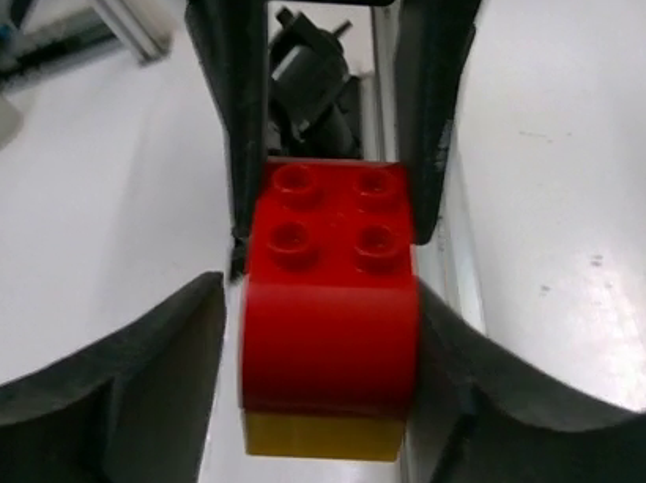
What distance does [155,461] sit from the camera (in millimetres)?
96

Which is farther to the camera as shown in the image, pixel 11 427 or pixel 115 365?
pixel 115 365

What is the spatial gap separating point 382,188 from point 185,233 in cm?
49.7

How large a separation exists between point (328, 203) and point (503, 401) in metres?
0.062

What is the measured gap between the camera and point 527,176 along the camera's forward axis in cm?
48.5

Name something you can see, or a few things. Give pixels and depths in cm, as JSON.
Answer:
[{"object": "yellow lego", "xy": [326, 433], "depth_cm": 12.3}]

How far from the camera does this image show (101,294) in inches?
23.87

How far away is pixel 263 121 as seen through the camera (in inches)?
5.00

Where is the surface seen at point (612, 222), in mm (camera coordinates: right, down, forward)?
(207, -14, 438)

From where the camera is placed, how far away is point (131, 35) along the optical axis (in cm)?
78.2

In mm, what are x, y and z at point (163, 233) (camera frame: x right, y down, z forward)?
(-159, -8, 617)

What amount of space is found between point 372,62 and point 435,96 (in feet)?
1.707

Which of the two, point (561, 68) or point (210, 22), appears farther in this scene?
point (561, 68)

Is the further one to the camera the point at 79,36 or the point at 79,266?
the point at 79,36

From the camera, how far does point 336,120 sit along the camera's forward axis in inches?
20.48

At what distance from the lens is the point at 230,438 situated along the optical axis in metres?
0.469

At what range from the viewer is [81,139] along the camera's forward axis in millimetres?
765

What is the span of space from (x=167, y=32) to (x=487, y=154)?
1.623 feet
